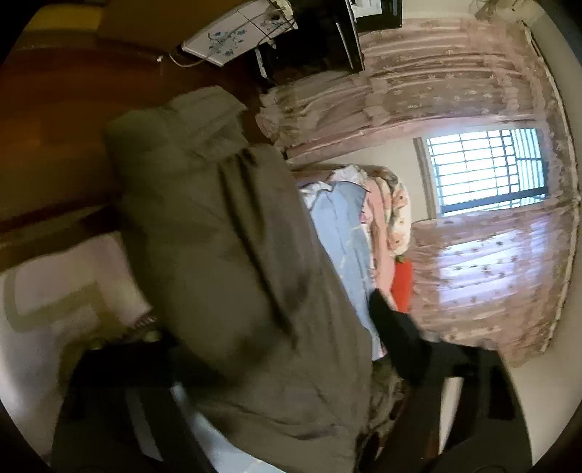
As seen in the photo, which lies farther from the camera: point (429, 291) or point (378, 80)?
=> Point (429, 291) is the farther one.
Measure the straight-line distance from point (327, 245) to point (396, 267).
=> Around 1144 mm, point to point.
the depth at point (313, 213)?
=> About 316 mm.
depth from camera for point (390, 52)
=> 1004 mm, roughly.
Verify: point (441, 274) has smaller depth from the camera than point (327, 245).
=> No.
